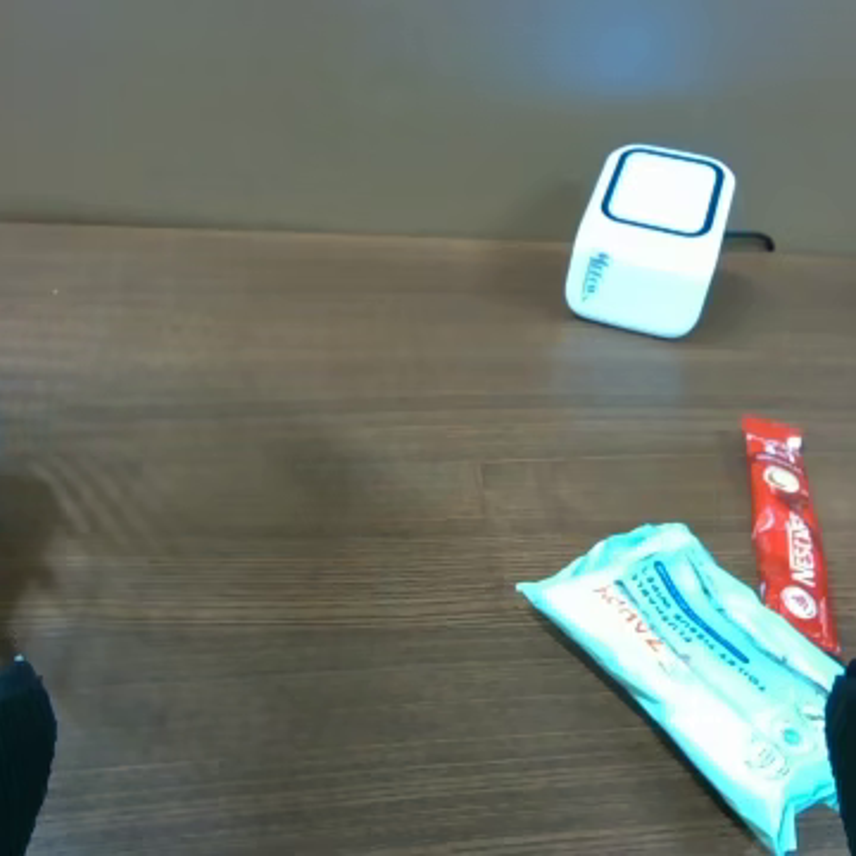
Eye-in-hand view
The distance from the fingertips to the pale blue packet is 204 mm.
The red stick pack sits 297 mm from the gripper's fingertips.
